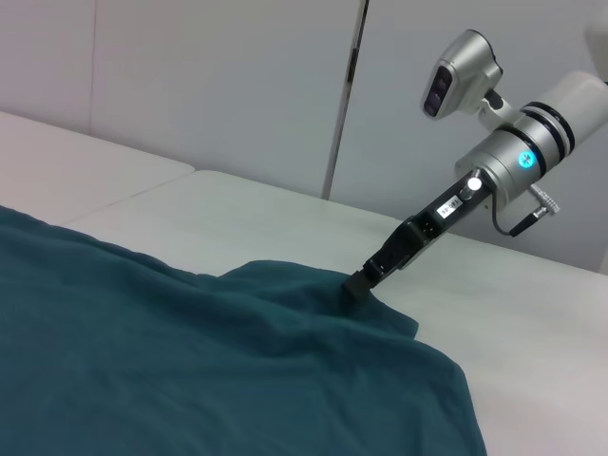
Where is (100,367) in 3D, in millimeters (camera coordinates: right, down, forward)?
(-124, 85, 366)

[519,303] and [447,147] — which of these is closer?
[519,303]

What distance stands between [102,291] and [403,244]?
231mm

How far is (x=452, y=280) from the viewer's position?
60.9 centimetres

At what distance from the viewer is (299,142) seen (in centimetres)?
79.5

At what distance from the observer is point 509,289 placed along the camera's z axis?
61.4 cm

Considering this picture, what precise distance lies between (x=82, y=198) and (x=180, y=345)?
0.309 meters

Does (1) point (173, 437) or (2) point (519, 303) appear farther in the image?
(2) point (519, 303)

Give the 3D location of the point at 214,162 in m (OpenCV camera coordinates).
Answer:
(-0.122, -0.100, 0.843)

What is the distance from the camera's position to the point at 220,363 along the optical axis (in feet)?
1.284

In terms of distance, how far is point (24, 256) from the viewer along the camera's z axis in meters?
0.488

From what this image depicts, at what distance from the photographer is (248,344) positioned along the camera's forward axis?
417 mm

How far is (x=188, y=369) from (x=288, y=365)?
0.068 meters

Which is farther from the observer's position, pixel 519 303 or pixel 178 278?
pixel 519 303

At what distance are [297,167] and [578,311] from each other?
1.296ft

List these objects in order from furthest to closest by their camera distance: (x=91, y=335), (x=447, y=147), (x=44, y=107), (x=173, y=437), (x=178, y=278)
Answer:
(x=44, y=107) → (x=447, y=147) → (x=178, y=278) → (x=91, y=335) → (x=173, y=437)

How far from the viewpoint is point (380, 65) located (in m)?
0.732

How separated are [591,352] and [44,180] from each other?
59.5cm

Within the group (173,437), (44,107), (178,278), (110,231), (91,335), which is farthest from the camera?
(44,107)

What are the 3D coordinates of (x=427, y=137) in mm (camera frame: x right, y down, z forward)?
(166, -121, 744)

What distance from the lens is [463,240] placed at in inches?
29.06

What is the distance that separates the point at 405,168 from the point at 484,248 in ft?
0.474

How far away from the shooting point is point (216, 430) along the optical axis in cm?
33.3
